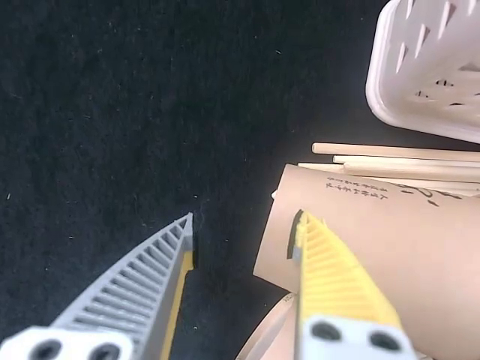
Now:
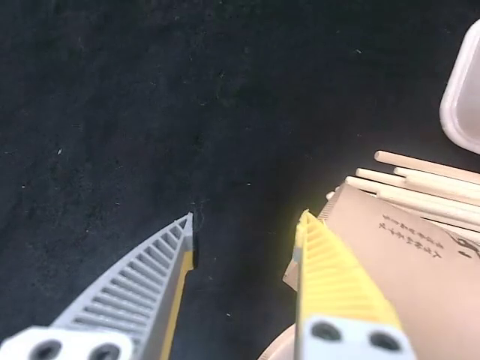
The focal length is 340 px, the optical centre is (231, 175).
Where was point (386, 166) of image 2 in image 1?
[323, 156]
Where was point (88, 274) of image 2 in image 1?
[58, 308]
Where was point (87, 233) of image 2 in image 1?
[51, 269]
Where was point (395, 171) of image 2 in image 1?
[332, 159]
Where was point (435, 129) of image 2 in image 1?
[364, 112]
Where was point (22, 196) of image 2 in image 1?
out of view
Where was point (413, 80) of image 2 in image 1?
[335, 70]
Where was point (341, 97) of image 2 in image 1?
[269, 98]
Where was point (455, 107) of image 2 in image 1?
[379, 88]
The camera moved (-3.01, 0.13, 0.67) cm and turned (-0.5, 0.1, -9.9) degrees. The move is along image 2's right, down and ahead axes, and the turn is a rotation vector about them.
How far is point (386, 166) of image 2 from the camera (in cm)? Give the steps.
Match in image 1: (323, 156)
Lens distortion: small
Corrected for the turn = (323, 156) rotated by (0.5, -0.1, 9.9) degrees = (325, 169)
Parallax in x = 325 - 386 = -61 px
Pixels from centre = 325 - 231 = 94 px
Depth = (focal length · move right - pixels from centre · move ahead) / parallax = (340 · (-3.01) - 94 · 0.67) / (-61) = (-1023.4 - 62.98) / (-61) = -1086.38 / (-61) = 17.8 cm
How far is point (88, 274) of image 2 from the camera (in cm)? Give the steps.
Match in image 1: (58, 308)
Lens distortion: small
Corrected for the turn = (58, 308) rotated by (0.5, -0.1, 9.9) degrees = (38, 273)
Parallax in x = 38 - 88 = -50 px
Pixels from centre = 38 - 231 = -193 px
Depth = (focal length · move right - pixels from centre · move ahead) / parallax = (340 · (-3.01) - (-193) · 0.67) / (-50) = (-1023.4 - (-129.31)) / (-50) = -894.09 / (-50) = 17.9 cm
